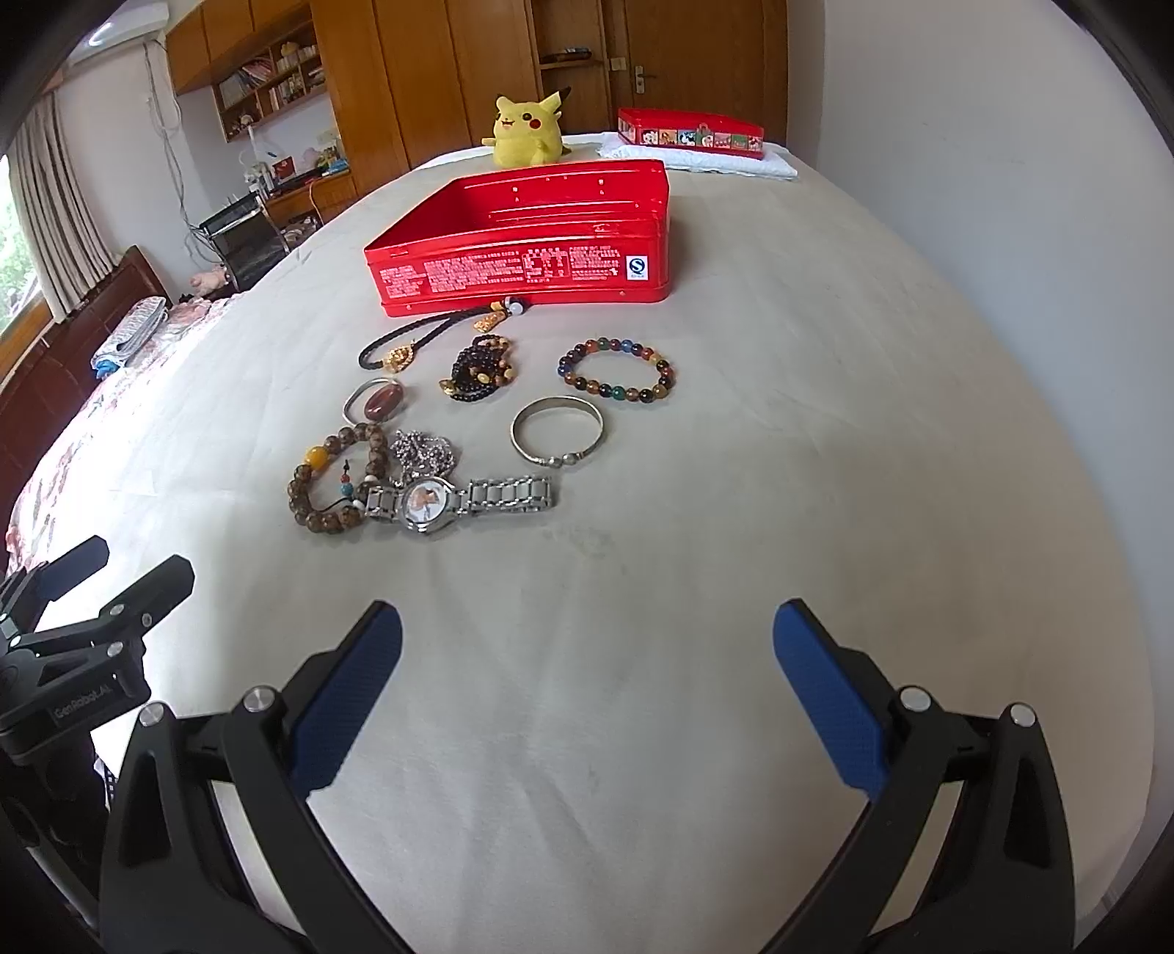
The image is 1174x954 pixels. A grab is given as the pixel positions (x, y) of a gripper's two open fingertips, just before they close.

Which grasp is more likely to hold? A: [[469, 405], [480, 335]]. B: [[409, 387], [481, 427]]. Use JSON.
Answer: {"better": "A", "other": "slips"}

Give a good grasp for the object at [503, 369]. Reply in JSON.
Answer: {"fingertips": [[421, 382], [542, 352]]}

